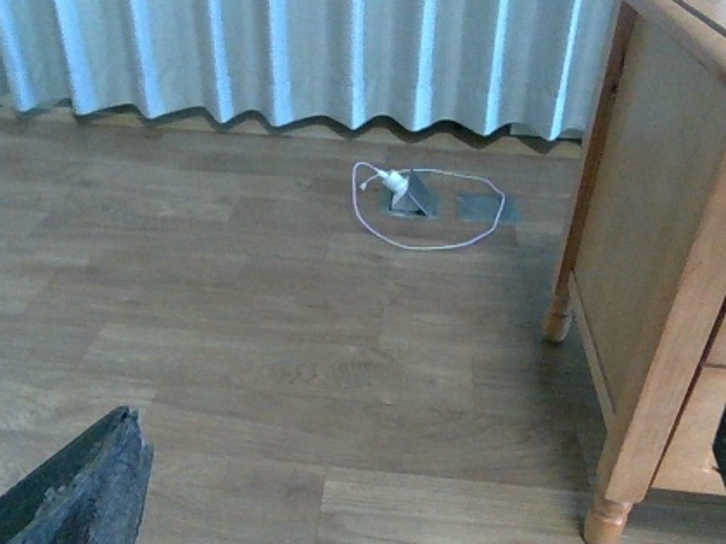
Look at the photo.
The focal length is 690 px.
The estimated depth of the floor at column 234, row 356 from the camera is 0.97 metres.
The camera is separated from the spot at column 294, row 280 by 1.14 metres.
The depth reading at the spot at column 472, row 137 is 1.71 metres.
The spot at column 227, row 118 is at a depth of 1.66 metres.
